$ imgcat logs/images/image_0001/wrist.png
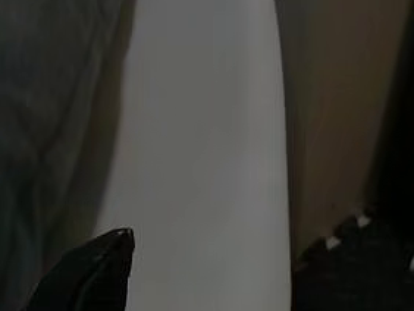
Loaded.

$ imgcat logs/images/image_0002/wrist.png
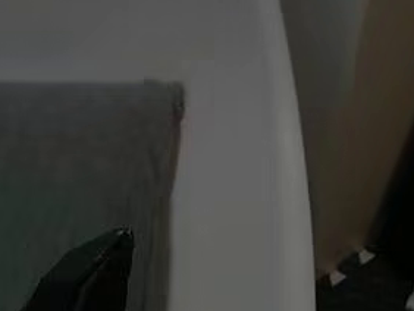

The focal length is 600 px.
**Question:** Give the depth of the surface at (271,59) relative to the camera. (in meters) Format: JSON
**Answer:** {"result_m": 0.403}

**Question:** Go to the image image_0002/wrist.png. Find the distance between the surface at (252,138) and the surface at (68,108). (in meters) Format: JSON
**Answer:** {"result_m": 0.125}

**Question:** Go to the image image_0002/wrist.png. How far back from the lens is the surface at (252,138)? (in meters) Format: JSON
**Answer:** {"result_m": 0.410}

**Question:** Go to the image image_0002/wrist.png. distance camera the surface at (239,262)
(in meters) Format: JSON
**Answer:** {"result_m": 0.388}

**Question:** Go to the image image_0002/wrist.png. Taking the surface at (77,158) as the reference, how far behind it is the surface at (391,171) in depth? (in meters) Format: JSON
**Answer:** {"result_m": 0.394}

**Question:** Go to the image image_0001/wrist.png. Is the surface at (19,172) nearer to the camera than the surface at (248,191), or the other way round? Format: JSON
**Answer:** {"result": "surface at (19,172)"}

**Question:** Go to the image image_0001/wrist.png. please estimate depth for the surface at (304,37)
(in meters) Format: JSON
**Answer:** {"result_m": 0.539}

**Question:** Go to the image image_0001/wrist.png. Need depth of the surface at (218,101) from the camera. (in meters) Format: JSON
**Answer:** {"result_m": 0.345}

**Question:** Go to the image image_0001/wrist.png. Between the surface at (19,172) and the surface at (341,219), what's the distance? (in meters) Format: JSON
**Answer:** {"result_m": 0.622}

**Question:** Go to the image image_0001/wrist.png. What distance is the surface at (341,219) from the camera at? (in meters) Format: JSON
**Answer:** {"result_m": 0.803}

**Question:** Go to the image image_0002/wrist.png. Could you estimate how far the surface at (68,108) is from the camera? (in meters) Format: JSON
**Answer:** {"result_m": 0.406}

